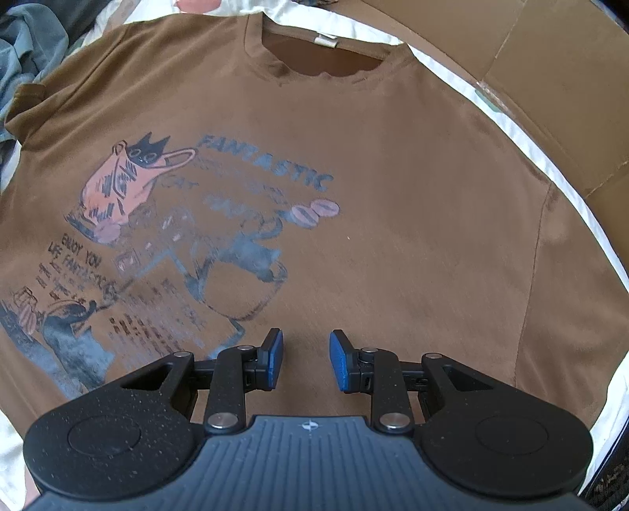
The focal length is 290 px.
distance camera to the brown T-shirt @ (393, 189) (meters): 0.21
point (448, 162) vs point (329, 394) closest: point (329, 394)
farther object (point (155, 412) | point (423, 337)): point (423, 337)
